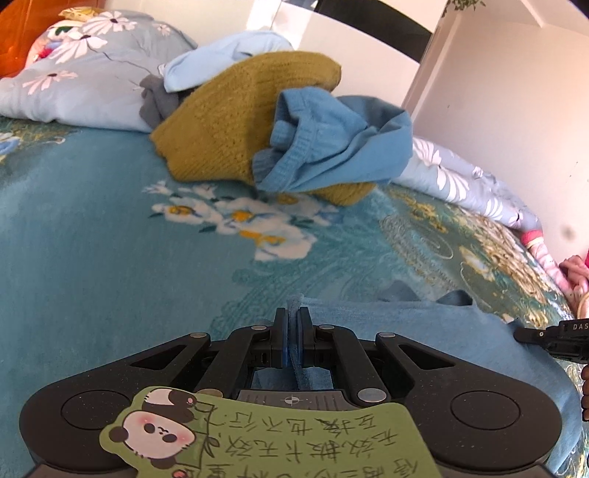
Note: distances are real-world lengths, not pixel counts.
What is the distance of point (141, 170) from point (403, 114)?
1.081 ft

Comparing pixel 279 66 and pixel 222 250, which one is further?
pixel 279 66

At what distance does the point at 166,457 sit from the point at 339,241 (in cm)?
28.3

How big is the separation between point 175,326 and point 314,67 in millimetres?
361

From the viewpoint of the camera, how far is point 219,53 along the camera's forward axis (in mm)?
314

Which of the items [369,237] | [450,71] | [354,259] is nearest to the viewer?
[354,259]

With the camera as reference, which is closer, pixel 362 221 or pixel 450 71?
pixel 362 221

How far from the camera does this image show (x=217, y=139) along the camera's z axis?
291 mm

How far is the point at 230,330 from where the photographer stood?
0.17 meters

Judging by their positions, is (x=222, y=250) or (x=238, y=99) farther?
(x=238, y=99)

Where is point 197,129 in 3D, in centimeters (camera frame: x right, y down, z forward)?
(-11.5, -15.0, 30.0)

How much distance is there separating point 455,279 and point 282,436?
1.181 ft

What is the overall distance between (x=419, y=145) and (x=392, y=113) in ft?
1.37

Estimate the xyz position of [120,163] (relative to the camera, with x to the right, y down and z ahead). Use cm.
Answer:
(-21.7, -11.2, 28.8)

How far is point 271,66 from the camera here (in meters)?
0.30

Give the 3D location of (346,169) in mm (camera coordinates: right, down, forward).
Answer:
(59, -87, 281)

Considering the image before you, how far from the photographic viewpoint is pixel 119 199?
0.781 feet

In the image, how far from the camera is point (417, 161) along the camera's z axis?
1.818 feet

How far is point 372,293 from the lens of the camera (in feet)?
0.82

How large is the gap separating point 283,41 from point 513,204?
0.99 metres

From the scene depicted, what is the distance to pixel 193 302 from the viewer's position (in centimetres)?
18.3

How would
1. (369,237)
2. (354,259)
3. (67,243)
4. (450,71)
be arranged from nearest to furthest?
(67,243) → (354,259) → (369,237) → (450,71)

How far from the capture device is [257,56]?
0.30 metres
